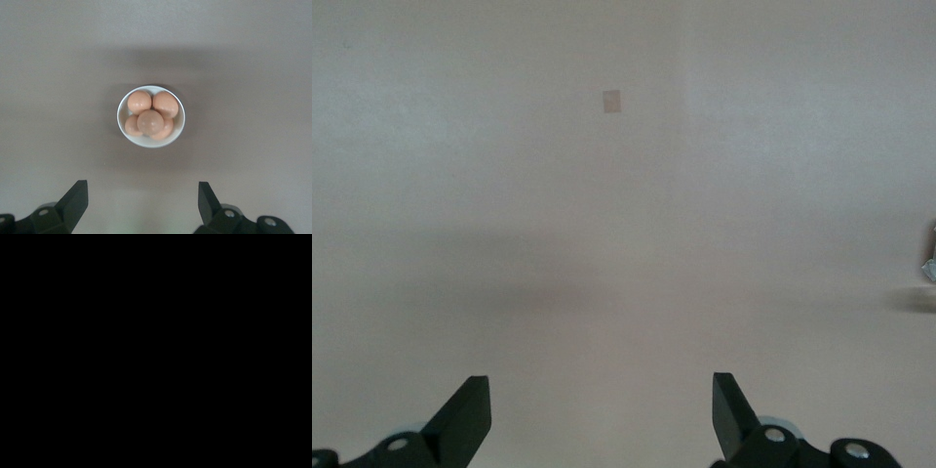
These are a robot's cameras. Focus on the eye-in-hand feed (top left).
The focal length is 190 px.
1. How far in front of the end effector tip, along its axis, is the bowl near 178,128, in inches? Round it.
Approx. 7 in.
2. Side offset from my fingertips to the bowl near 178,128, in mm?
I'd say 52 mm right.
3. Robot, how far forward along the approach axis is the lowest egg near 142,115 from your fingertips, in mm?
The lowest egg near 142,115 is 147 mm ahead.
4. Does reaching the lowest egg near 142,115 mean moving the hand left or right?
My answer: left.
